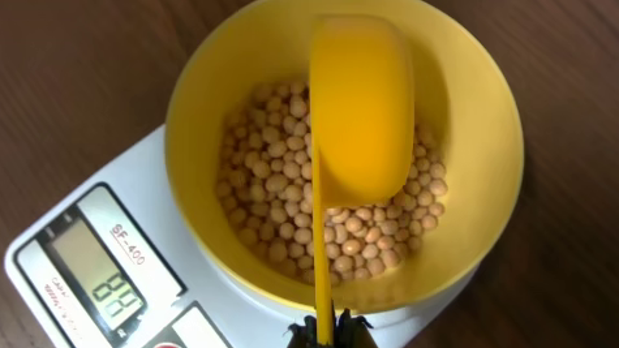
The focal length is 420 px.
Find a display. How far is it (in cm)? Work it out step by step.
Location: (115, 297)
Opposite edges: (80, 284), (112, 262)
Size in the image = √((112 - 80)² + (284 - 262)²) = 39 px
Real size ≈ 1.7 cm
Depth = focal length × real size / size in the image = 420 × 1.7 / 39 = 18.3 cm
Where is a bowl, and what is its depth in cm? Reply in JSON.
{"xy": [253, 50], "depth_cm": 16.3}
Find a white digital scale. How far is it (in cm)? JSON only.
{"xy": [170, 339], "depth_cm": 18.0}
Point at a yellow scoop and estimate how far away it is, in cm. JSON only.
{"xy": [361, 65], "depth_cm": 11.8}
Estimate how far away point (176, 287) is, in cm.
18.4
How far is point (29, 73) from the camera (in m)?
0.234
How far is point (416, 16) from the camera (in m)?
0.153
